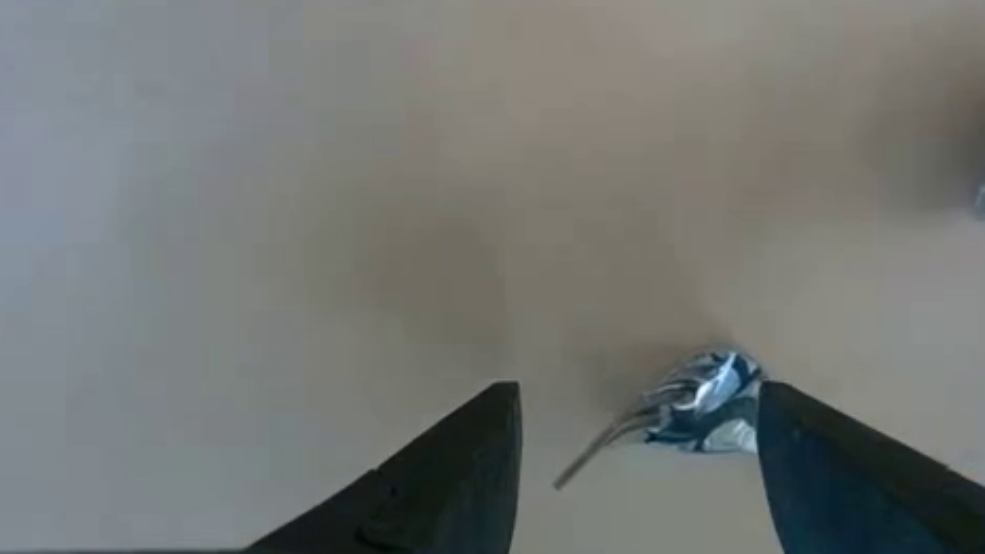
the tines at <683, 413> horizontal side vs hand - Right.
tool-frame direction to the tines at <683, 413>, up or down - Down.
